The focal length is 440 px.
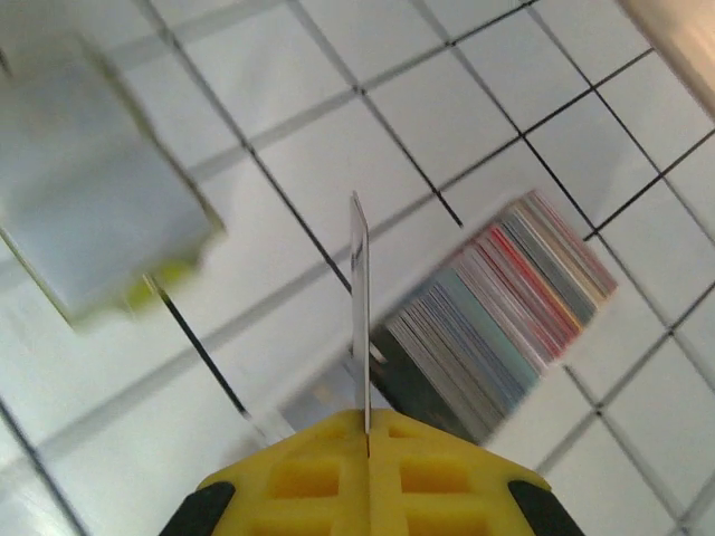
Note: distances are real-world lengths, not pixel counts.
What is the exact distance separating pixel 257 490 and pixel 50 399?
243 millimetres

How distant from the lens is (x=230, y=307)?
0.278 metres

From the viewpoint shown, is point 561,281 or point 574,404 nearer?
point 561,281

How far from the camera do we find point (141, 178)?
10.73 inches

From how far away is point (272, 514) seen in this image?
0.058 metres

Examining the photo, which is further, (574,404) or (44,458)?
(574,404)

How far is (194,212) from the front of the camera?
278 millimetres

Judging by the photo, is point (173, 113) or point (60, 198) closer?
point (60, 198)

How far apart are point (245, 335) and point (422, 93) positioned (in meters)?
0.233

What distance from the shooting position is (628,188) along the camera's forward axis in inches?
14.91

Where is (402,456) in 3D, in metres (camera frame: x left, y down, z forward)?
(-0.007, 0.030, 0.071)

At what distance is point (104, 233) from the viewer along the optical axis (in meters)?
0.261

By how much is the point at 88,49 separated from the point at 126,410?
24.0 cm

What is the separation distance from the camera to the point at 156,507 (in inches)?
9.56

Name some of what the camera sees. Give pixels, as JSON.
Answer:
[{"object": "single credit card", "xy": [361, 302]}]

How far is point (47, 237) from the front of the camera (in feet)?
0.830

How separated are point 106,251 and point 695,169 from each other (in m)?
0.490

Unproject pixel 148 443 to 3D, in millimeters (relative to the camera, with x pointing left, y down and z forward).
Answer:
(119, 97, 249)
